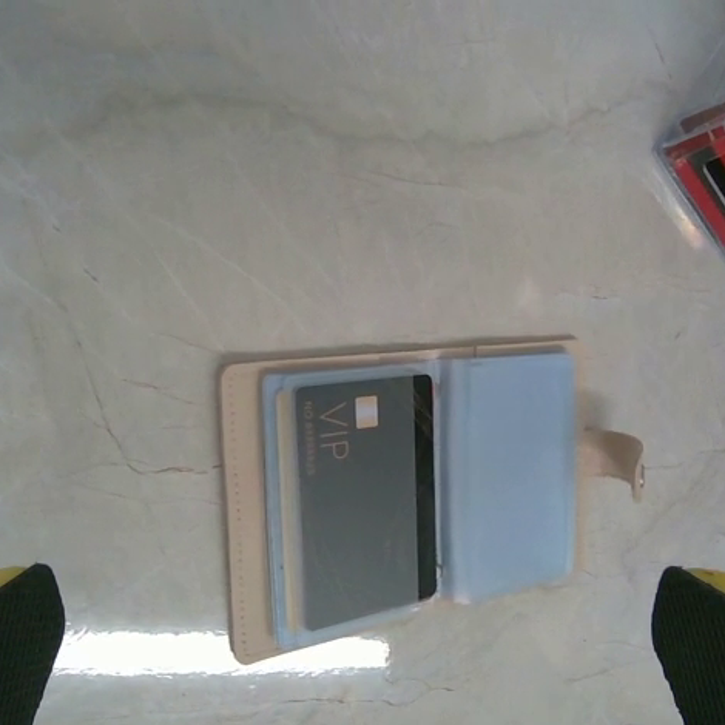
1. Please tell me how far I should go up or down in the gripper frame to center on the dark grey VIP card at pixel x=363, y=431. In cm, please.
down: 3.9
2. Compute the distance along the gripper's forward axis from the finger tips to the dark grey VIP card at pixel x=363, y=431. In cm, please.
11.4
